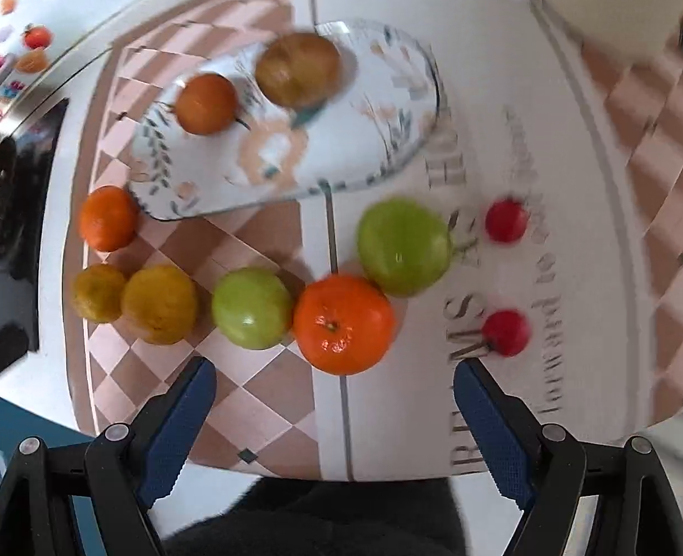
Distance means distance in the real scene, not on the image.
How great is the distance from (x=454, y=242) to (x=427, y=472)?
16.6 cm

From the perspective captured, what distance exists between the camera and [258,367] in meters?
0.252

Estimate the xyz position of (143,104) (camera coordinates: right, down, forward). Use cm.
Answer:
(-23.8, -20.6, 32.3)

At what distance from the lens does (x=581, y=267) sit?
20.2 cm

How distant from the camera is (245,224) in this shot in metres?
0.267

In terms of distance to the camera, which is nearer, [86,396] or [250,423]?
[250,423]

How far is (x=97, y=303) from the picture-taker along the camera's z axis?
0.243m

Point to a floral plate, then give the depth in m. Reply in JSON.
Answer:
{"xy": [381, 136], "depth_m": 0.238}

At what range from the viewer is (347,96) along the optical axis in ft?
0.820

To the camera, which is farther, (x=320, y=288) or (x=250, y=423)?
(x=250, y=423)

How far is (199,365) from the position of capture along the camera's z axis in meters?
0.103

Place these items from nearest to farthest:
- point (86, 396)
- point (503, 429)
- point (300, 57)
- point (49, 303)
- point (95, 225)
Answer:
1. point (503, 429)
2. point (300, 57)
3. point (95, 225)
4. point (86, 396)
5. point (49, 303)

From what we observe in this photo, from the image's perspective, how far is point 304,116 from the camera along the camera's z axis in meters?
0.257

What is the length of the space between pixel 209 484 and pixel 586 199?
1378mm

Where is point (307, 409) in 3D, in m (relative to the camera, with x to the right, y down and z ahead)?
(-0.025, 0.097, 0.240)

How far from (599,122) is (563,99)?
3.7cm

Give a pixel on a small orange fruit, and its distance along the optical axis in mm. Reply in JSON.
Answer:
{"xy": [206, 103], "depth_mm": 223}

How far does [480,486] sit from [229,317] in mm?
1010

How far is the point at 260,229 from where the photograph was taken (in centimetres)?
26.4

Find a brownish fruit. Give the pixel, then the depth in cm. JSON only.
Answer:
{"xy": [298, 69], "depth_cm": 20.6}
